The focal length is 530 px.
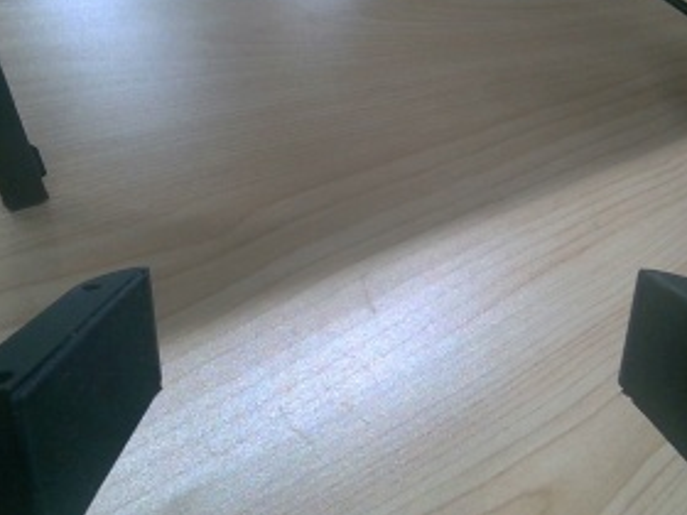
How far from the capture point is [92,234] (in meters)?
0.16

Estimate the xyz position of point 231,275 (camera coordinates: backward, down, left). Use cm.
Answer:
(-15.9, 0.6, 3.3)

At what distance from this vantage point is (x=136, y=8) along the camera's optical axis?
0.794 feet

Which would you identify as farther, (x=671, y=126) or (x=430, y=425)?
(x=671, y=126)

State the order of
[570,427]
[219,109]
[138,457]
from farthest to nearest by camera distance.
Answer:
1. [219,109]
2. [570,427]
3. [138,457]

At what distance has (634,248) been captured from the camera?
19.7 cm

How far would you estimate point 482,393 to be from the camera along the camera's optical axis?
0.15 metres

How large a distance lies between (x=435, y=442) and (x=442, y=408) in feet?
0.03

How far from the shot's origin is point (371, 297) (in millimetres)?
163

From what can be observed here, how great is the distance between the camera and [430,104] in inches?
9.20

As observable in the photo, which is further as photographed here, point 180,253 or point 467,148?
point 467,148

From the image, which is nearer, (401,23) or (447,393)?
(447,393)

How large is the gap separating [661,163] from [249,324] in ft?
0.65

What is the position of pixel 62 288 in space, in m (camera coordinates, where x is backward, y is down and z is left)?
(-0.147, 0.008, 0.078)

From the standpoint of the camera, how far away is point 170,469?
122 millimetres

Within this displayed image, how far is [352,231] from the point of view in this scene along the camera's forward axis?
0.586 ft

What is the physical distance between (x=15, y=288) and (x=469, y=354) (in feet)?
0.42

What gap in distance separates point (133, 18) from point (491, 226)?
0.18m

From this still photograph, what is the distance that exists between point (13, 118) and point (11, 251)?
0.04m

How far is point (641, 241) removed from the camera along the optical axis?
0.20m

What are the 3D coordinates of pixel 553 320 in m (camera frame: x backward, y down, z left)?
(-0.169, 0.020, -0.067)

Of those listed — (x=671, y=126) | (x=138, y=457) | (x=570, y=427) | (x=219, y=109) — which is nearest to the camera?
(x=138, y=457)
